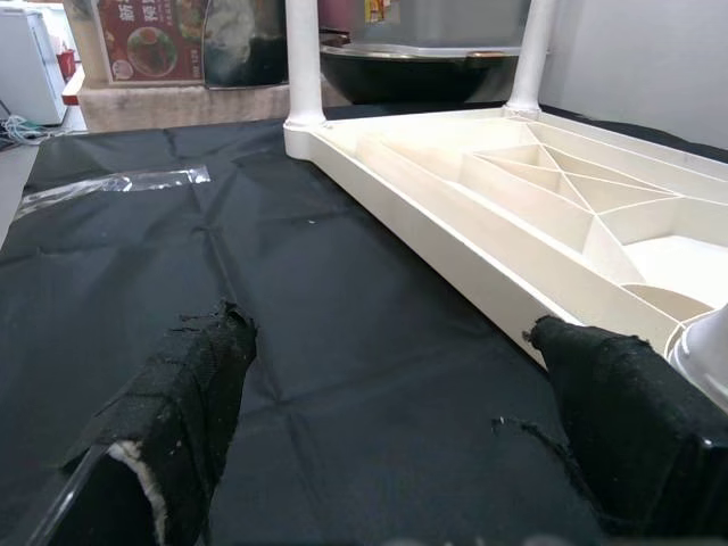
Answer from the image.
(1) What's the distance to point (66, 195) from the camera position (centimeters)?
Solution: Approximately 43.6 centimeters
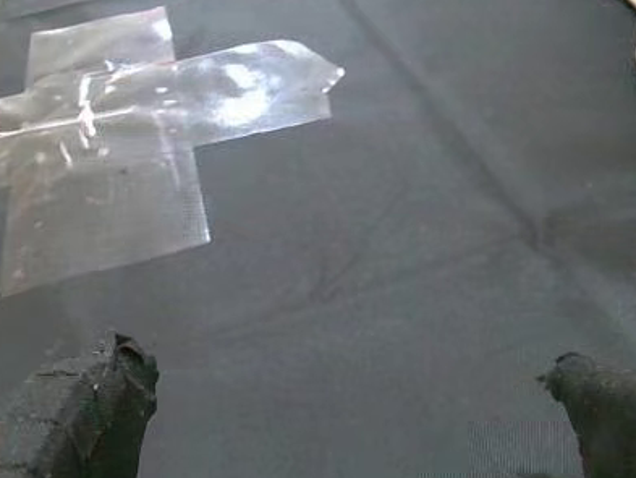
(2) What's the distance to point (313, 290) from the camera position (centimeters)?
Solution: Approximately 22.8 centimeters
